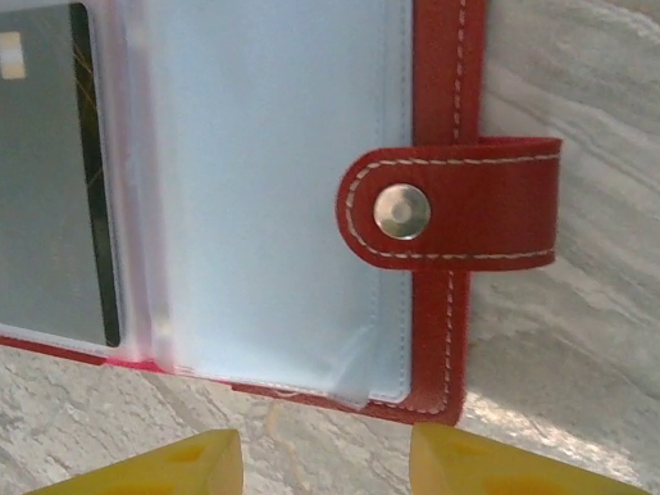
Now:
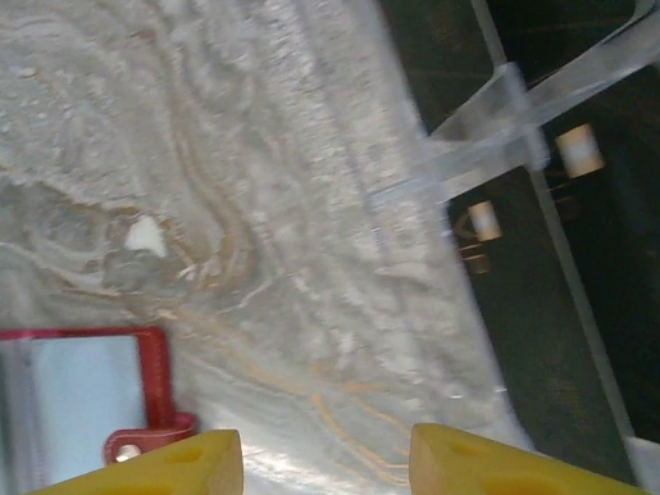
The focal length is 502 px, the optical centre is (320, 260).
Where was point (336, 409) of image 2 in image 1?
out of view
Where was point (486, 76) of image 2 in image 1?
out of view
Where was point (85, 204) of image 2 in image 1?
out of view
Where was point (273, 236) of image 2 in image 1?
out of view
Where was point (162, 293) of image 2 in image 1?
out of view
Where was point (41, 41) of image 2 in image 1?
out of view
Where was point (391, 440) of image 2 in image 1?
out of view
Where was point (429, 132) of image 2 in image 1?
out of view
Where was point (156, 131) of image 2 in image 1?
out of view
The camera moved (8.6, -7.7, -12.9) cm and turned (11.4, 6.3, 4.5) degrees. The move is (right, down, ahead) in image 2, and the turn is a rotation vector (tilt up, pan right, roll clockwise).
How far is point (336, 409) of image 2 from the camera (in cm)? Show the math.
Match in image 1: out of view, so can't triangulate
Depth by eye: about 21.2 cm
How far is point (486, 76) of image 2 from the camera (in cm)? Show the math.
Match in image 1: out of view, so can't triangulate
Depth by eye: about 12.5 cm
